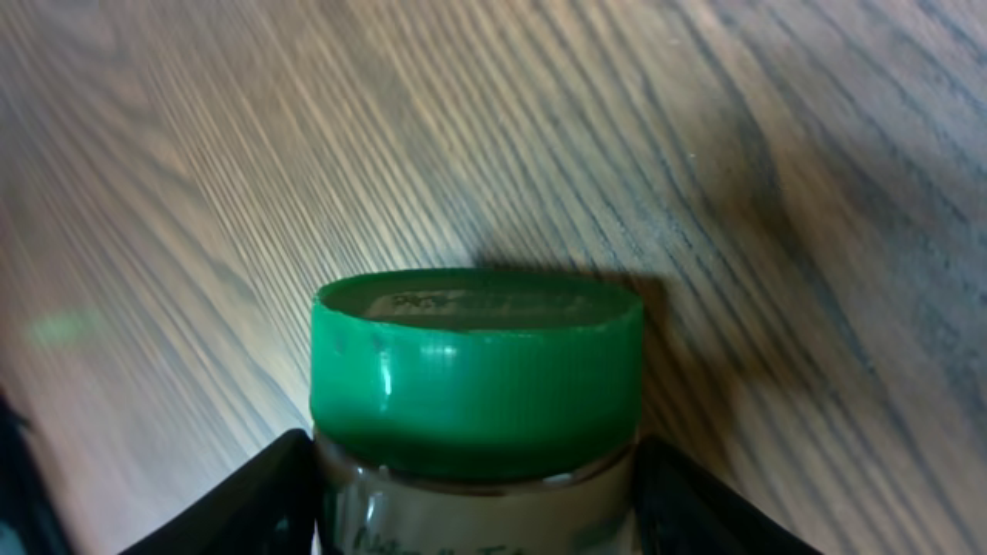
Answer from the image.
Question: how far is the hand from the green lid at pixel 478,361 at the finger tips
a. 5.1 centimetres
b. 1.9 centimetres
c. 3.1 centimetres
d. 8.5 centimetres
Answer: c

